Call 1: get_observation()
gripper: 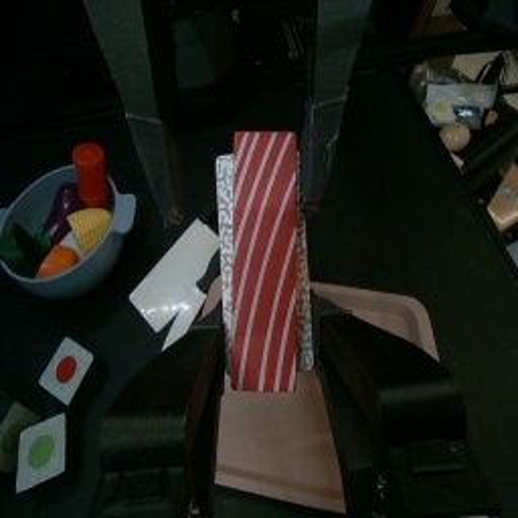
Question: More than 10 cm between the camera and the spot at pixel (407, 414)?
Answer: No.

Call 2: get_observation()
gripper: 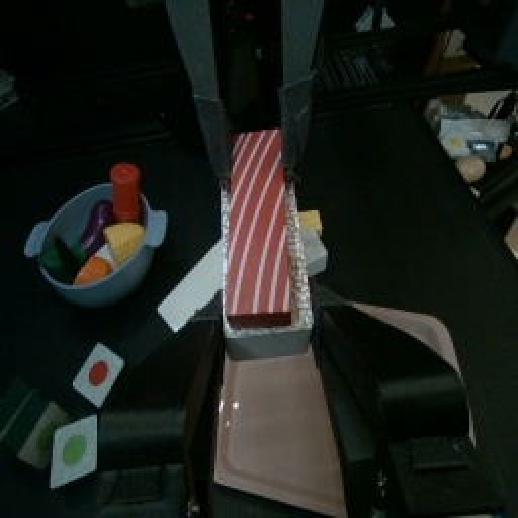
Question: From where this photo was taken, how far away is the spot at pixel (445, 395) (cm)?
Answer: It's roughly 7.3 cm from the lens.

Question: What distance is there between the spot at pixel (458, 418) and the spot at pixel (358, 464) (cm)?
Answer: 3.9 cm

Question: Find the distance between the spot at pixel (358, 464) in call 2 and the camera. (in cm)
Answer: Estimated at 10.2 cm.

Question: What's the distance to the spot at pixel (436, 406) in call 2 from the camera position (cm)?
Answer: Around 7.3 cm.

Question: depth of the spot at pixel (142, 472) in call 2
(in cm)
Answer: I'd estimate 6.9 cm.

